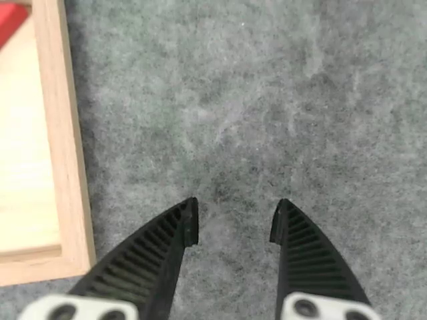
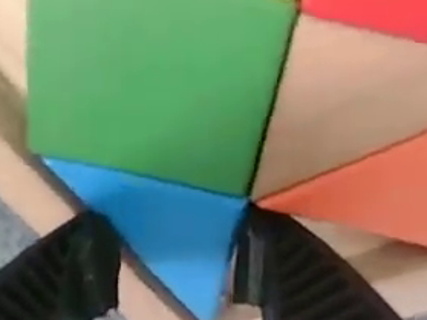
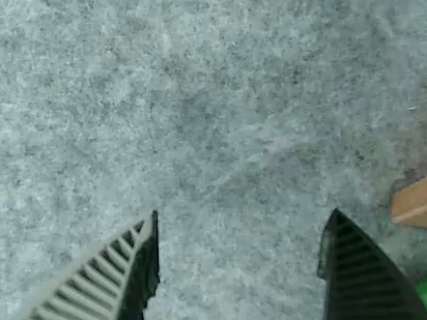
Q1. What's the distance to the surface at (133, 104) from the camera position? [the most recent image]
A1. 13.9 centimeters.

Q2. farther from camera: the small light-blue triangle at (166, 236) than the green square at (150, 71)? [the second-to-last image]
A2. Yes.

